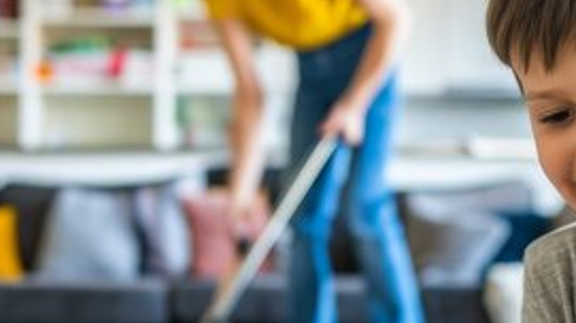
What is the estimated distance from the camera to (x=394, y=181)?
5035mm

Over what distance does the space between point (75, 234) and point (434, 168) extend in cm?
164

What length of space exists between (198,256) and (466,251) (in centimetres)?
93

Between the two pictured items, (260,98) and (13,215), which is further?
(13,215)

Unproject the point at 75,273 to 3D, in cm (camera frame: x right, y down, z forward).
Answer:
(-71, 37, 409)

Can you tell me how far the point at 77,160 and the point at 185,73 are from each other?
1333mm

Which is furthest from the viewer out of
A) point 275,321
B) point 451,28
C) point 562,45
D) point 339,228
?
point 451,28

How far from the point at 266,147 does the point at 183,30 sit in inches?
39.7

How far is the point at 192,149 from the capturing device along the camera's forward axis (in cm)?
528

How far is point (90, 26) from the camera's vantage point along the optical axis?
22.3ft

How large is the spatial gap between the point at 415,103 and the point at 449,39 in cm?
39

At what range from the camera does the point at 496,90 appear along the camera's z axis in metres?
6.29

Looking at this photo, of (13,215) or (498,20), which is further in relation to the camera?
(13,215)

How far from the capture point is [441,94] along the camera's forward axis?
6294 millimetres

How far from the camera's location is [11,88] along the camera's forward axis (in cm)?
661

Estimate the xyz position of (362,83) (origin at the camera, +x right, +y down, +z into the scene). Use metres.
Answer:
(0.16, -0.17, 2.70)

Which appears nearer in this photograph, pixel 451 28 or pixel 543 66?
pixel 543 66

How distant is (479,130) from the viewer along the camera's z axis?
6.41m

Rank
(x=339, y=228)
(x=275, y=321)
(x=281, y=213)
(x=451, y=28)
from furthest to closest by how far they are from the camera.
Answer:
(x=451, y=28) > (x=339, y=228) > (x=275, y=321) > (x=281, y=213)

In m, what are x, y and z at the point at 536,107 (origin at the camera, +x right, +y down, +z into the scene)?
(0.16, -0.04, 0.80)

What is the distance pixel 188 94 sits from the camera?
657 centimetres

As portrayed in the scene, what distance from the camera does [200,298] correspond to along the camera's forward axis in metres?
3.55

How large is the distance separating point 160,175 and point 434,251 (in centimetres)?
167
